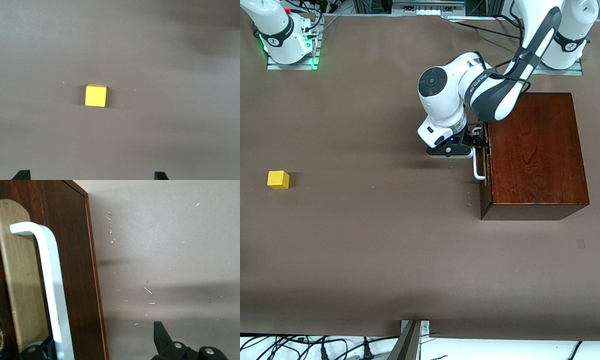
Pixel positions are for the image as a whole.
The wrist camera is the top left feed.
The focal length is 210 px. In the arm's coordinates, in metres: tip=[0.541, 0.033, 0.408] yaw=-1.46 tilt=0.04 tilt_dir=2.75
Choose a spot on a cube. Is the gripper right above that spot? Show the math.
Cube: pixel (95, 95)
Where the gripper would land: (105, 101)
Error right in the picture ≈ -0.025 m
Error up in the picture ≈ 0.017 m
Picture right, in the arm's axes = (cos(yaw), sin(yaw)) = (cos(-1.46), sin(-1.46)) = (0.111, -0.994)
Picture up, in the arm's axes = (-sin(yaw), cos(yaw)) = (0.994, 0.111)
Move = error right * picture right + error up * picture up = -0.025 * (0.111, -0.994) + 0.017 * (0.994, 0.111) = (0.014, 0.027) m
Goal = tip + move = (0.541, 0.033) + (0.014, 0.027) = (0.555, 0.060) m
Length of the move = sqrt(0.014^2 + 0.027^2) = 0.030 m
Lined up (within 0.02 m)? 0.030 >= 0.02, so no
